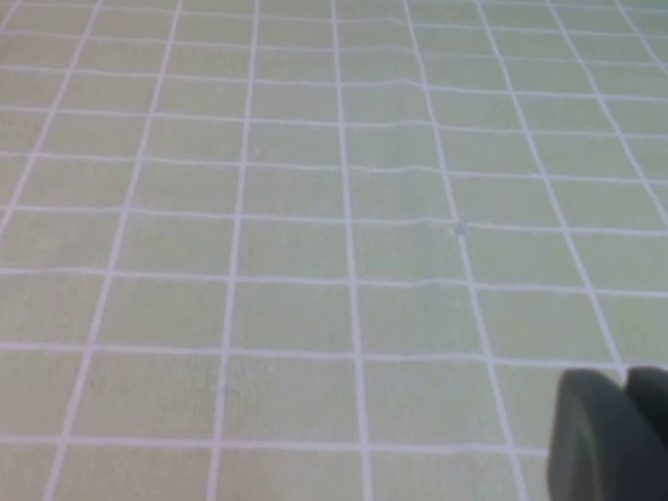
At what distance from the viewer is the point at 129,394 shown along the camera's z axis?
27.3cm

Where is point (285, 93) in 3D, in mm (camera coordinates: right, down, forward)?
(-25, -82, 422)

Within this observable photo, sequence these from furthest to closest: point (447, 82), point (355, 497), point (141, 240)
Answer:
point (447, 82) → point (141, 240) → point (355, 497)

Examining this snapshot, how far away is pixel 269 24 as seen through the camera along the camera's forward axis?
0.479 meters

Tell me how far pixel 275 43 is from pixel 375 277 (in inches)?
7.59

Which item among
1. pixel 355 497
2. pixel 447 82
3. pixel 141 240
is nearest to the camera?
pixel 355 497

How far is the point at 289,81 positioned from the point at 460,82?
94 millimetres

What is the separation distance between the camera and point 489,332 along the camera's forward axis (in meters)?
0.310

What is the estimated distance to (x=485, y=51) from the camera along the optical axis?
47.8 cm

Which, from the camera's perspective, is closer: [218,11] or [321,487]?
[321,487]

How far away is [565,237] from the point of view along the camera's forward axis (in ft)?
1.168

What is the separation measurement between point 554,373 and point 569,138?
0.529ft

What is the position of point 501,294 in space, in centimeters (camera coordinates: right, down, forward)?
(6.8, 1.8, 32.6)

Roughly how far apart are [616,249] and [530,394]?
98 mm

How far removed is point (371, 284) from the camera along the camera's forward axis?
0.324 m

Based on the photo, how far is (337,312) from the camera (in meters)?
0.310

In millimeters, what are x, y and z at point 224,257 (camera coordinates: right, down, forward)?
(-45, 3, 327)

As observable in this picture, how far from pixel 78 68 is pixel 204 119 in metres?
0.080

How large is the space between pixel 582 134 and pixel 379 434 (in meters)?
0.224

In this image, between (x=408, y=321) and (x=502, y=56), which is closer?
(x=408, y=321)

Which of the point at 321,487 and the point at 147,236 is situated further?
the point at 147,236

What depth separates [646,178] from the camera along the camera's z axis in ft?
1.298

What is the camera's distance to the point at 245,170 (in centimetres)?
37.1
